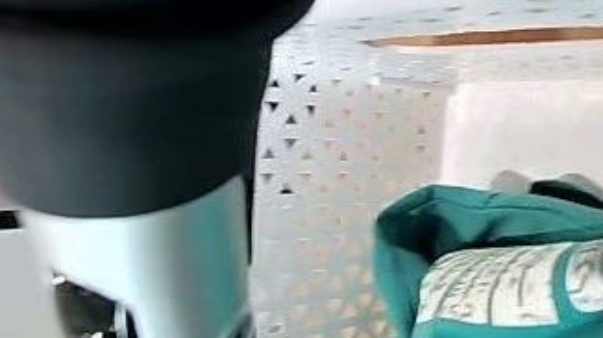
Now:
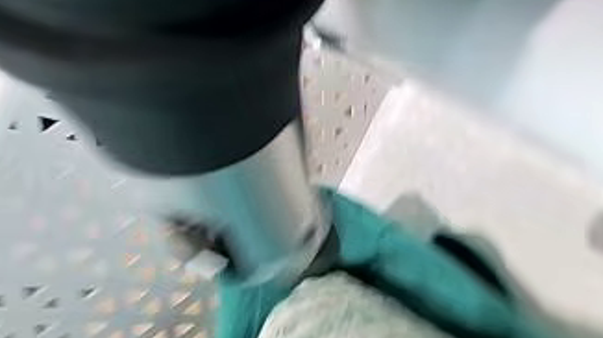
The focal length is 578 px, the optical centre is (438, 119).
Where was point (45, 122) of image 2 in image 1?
hidden
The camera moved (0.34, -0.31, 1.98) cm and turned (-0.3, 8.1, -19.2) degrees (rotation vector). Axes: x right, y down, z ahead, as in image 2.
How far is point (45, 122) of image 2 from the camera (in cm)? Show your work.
Match in image 1: hidden, so can't triangulate
Estimated depth ≈ 14.9 cm
